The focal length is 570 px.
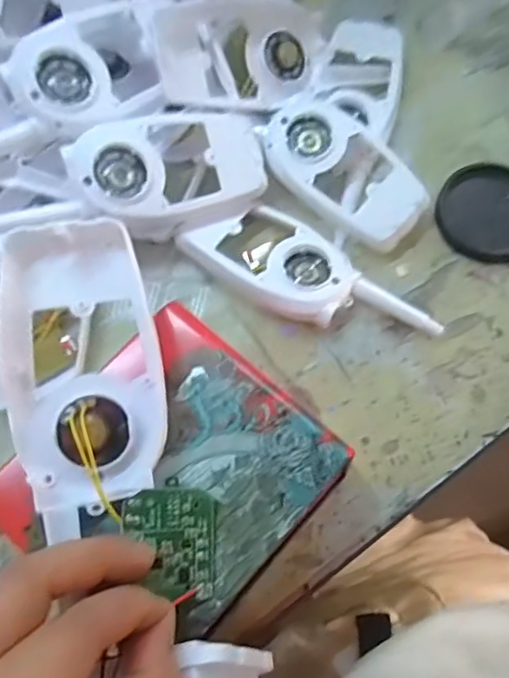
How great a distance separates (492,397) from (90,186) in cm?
25.9

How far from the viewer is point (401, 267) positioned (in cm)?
35.3

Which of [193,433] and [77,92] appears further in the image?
[77,92]

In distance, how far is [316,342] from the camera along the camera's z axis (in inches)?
13.57

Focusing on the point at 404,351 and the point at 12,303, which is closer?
the point at 12,303

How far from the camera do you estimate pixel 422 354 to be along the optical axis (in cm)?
33.2

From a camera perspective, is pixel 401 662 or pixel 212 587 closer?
pixel 212 587

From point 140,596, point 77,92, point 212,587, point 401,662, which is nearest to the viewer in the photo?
point 140,596

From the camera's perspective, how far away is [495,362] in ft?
1.07

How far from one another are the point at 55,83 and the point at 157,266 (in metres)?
0.11

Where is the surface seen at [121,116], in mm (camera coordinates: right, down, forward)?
(-72, -124, 345)

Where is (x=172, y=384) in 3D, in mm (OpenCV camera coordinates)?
(-34, 20, 248)

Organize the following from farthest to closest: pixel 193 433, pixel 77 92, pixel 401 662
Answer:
pixel 77 92 > pixel 401 662 > pixel 193 433

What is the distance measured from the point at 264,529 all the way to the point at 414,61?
341 mm

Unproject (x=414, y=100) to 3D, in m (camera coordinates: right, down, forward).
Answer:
(0.111, -0.162, 0.392)

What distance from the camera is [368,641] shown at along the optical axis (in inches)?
12.52

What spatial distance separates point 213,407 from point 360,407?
11.7cm

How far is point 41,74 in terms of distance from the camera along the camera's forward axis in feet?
1.12

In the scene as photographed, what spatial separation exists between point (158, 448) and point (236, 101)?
0.775 feet

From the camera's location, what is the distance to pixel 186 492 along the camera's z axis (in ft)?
0.74

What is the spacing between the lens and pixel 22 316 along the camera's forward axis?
0.807 feet

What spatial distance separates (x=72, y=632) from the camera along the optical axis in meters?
0.17

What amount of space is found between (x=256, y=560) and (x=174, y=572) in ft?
0.10
